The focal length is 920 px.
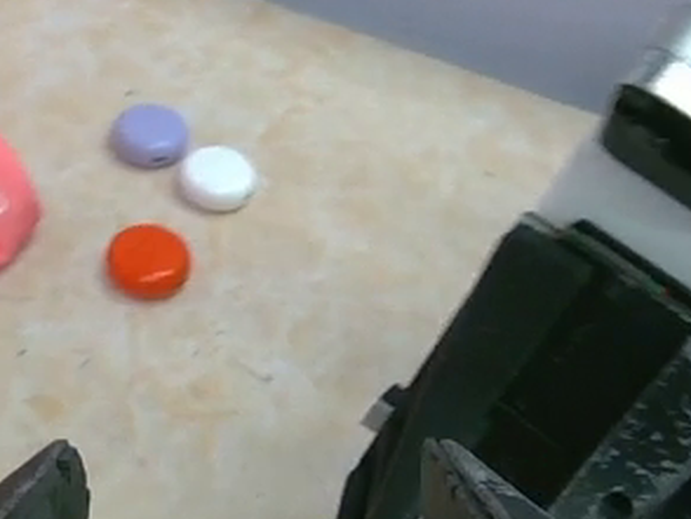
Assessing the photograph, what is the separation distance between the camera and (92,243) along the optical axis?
0.54 m

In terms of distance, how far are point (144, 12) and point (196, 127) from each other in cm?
14.1

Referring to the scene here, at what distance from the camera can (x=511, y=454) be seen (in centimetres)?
25.5

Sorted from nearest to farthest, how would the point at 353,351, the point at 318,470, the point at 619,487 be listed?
1. the point at 619,487
2. the point at 318,470
3. the point at 353,351

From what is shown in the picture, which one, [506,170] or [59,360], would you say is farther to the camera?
[506,170]

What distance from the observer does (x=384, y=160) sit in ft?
2.14

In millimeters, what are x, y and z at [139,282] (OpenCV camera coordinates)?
(-116, 13, 509)

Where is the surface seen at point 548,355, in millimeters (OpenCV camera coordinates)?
(52, 25, 242)

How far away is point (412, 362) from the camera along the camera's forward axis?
53.1 cm

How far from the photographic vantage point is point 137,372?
19.05 inches

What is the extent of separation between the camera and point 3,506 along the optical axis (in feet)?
0.35

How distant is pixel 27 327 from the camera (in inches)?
19.20

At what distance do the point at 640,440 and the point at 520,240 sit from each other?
0.05 meters

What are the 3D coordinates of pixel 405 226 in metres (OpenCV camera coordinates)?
(0.038, -0.020, 0.610)

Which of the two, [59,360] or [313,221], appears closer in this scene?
[59,360]

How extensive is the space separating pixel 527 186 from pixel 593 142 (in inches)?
16.99

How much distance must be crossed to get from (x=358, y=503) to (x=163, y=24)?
535 mm

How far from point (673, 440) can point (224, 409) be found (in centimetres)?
30.1

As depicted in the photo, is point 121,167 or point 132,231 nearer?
point 132,231

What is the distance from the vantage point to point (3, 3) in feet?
2.27

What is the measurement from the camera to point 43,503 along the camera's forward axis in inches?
4.45

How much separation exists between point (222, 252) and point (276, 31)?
0.25 metres

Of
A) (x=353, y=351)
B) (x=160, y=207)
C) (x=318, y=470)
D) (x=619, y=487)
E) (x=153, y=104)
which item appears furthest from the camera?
(x=153, y=104)
